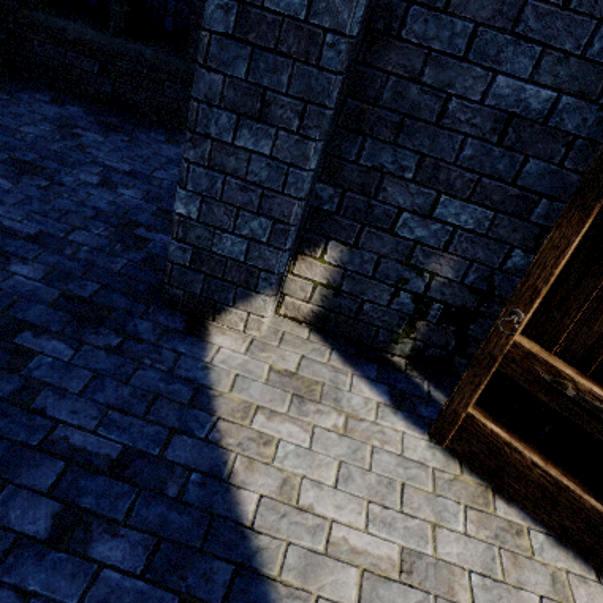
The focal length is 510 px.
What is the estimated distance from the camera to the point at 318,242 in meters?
3.47

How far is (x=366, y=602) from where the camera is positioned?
2448 millimetres

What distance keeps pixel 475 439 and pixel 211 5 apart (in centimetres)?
285

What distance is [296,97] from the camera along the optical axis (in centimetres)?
266

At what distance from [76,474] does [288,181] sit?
1.89 m

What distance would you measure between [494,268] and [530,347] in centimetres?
77

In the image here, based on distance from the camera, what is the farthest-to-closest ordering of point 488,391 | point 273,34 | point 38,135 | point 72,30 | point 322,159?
point 72,30, point 38,135, point 322,159, point 488,391, point 273,34

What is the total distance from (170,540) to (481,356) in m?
1.86

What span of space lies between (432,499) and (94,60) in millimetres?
6106

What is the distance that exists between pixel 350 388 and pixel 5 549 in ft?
6.82

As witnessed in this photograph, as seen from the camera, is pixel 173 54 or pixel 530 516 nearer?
pixel 530 516

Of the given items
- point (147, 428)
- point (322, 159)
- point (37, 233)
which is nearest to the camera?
point (147, 428)

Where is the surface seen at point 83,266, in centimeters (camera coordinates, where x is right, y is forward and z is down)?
(-161, 374, -27)

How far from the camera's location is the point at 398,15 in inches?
103

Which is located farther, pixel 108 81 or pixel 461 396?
pixel 108 81

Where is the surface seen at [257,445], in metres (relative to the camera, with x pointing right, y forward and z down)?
(-0.25, 2.94, 0.80)

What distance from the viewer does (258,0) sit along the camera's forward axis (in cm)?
244

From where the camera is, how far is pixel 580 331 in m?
2.58

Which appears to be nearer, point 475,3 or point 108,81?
point 475,3

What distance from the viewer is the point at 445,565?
2.69 m

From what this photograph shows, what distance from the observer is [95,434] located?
8.93 feet

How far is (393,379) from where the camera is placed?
146 inches

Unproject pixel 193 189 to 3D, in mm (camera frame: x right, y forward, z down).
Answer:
(-666, 3093, -708)
